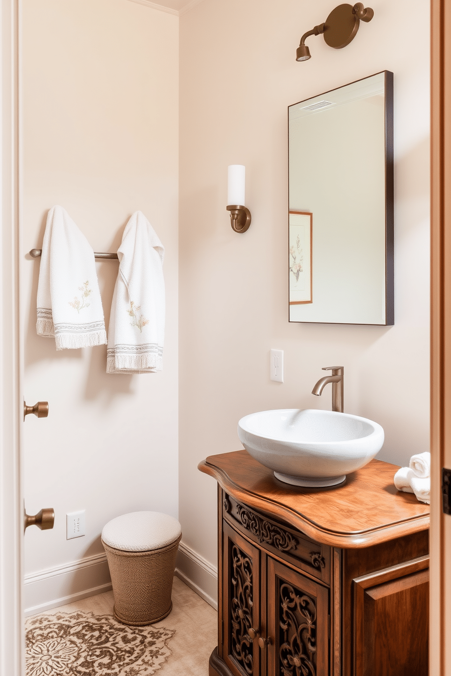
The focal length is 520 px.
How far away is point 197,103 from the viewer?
7.73 ft

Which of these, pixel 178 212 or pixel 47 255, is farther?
pixel 178 212

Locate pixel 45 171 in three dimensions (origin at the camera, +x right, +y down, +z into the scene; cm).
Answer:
(-75, -69, 215)

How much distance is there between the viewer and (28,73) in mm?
2100

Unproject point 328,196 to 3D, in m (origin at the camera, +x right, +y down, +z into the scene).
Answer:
(0.32, -0.45, 1.64)

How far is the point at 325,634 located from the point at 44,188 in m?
1.89

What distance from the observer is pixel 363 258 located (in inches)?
60.2

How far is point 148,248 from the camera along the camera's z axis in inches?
89.2

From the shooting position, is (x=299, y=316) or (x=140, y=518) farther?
(x=140, y=518)

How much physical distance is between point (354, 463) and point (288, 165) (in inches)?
41.5

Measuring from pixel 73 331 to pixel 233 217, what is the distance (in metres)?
0.78

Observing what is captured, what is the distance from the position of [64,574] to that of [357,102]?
2149 millimetres

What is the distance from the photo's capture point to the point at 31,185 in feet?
6.97

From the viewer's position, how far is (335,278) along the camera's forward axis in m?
1.63

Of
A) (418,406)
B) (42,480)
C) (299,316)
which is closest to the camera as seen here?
(418,406)

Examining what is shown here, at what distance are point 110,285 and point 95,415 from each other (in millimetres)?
585

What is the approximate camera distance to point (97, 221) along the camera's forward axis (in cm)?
228

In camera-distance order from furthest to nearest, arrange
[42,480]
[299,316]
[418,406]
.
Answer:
[42,480] → [299,316] → [418,406]

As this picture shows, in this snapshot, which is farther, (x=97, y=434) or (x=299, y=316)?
(x=97, y=434)

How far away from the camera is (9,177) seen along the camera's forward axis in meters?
0.67

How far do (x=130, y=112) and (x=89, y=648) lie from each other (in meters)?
2.22

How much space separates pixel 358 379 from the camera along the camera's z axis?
62.6 inches

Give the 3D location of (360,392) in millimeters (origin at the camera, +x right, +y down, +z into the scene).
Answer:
(414, 166, 1585)
